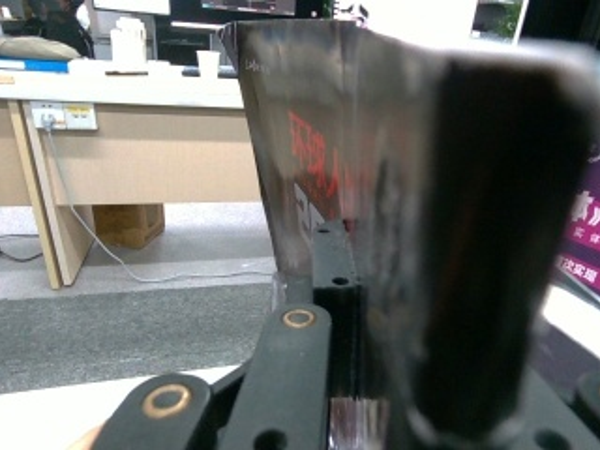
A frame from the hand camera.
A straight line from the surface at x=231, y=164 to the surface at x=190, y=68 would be 0.41 meters long.
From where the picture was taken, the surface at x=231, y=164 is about 1.45 meters away.
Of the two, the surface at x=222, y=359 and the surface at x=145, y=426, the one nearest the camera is the surface at x=145, y=426.
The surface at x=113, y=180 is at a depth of 1.40 meters.
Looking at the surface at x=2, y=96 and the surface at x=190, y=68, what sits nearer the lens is the surface at x=2, y=96.
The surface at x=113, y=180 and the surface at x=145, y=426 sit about 1.49 meters from each other.
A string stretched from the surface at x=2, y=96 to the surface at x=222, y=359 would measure 0.99 meters.
